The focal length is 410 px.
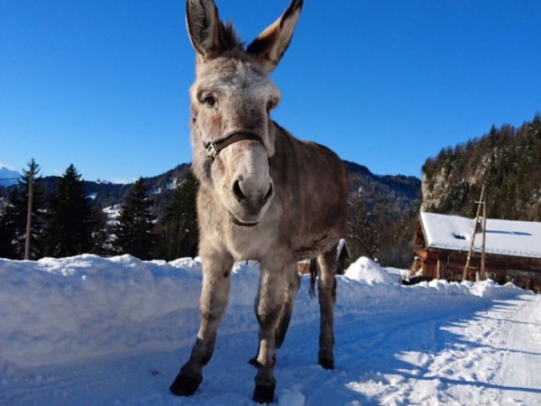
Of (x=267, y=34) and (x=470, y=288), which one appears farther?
(x=470, y=288)

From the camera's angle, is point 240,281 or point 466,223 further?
point 466,223

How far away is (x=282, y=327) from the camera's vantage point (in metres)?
5.54

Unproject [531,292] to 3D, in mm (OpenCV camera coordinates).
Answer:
(22349, 7676, 34368)

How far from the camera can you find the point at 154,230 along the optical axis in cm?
4492

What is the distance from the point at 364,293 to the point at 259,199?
445 inches

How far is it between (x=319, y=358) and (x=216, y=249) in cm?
203

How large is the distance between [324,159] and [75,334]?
11.9ft

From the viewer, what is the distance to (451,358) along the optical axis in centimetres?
565

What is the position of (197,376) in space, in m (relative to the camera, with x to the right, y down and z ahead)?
(-0.62, 1.48, 3.50)

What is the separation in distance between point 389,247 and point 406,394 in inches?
2675

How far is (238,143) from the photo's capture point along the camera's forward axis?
107 inches

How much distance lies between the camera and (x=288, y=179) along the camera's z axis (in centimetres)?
388

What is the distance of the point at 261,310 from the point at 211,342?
605 mm

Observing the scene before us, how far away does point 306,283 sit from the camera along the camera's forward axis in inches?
441

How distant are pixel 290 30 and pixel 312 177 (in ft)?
5.58

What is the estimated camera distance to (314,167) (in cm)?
501

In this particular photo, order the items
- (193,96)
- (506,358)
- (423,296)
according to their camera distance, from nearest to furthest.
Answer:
1. (193,96)
2. (506,358)
3. (423,296)

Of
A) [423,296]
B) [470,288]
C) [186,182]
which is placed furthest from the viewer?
[186,182]

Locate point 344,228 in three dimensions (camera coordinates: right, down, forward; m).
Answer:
(1.08, 0.37, 5.87)

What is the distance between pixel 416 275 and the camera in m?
43.2

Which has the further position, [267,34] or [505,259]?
[505,259]

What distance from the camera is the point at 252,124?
2.88 m
